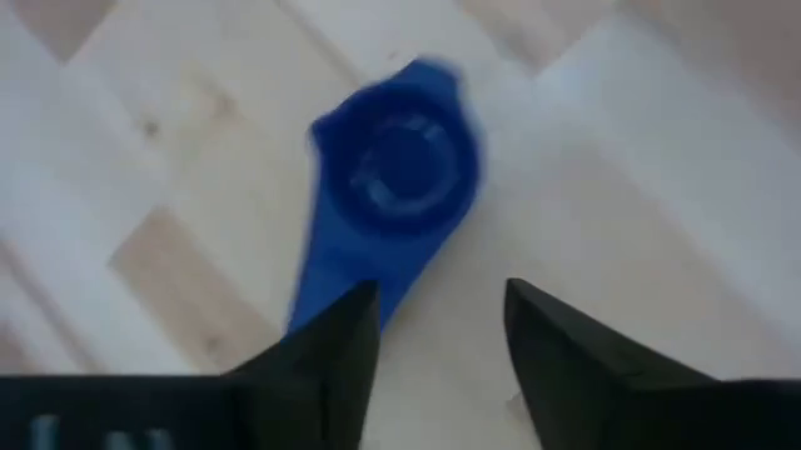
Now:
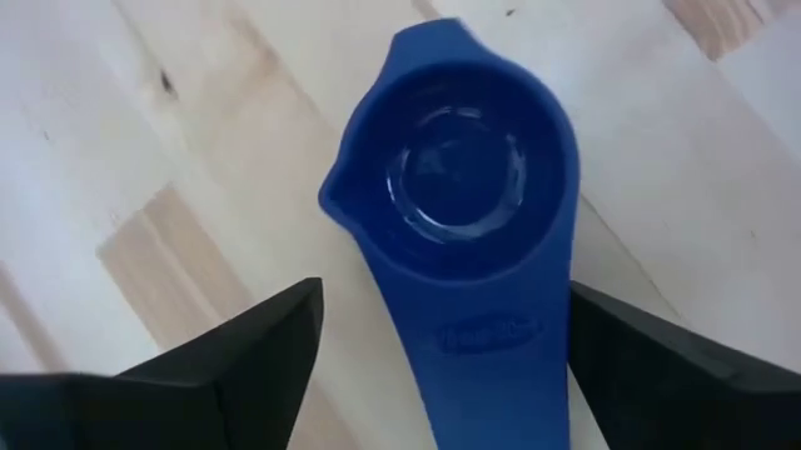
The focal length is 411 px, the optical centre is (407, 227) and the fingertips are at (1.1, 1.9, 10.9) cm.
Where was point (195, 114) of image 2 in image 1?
[174, 149]
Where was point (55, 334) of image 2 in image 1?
[83, 330]
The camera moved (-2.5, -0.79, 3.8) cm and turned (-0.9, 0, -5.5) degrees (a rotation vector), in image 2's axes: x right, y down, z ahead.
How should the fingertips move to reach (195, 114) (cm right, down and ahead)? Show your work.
In image 1: (174, 149)
Lens distortion: small, but there's too little parallax to triangulate reliably
Depth ≈ 12.2 cm
Right of the camera = (x − centre x) × depth / focal length = (195 − 407) × 12.2 / 411 = -6.3 cm
Down from the camera = (y − centre y) × depth / focal length = (114 − 227) × 12.2 / 411 = -3.4 cm
From the fingertips = (right, down, depth) − fingertips = (-6.3, -3.4, 12.2) − (1.1, 1.9, 10.9) = (-7.4, -5.3, 1.3) cm
Between the fingers? no
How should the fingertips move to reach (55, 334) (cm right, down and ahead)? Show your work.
In image 1: (83, 330)
Lens distortion: small
With the camera's turn undone = (83, 330) rotated by (0.9, 0, 5.5) degrees = (76, 292)
Shift in y = 292 − 334 = -42 px
Pixels from centre = 292 − 227 = 65 px
Depth = (focal length × move down − pixels from centre × move ahead) / shift = (411 × (-0.79) − 65 × 3.8) / (-42) = (-324.69 − 247) / (-42) = -571.69 / (-42) = 13.6 cm
Right of the camera ≈ -11.8 cm
Down from the camera ≈ 3.6 cm
From the fingertips = (right, down, depth) − fingertips = (-11.8, 3.6, 13.6) − (1.1, 1.9, 10.9) = (-12.9, 1.7, 2.7) cm
Between the fingers? no
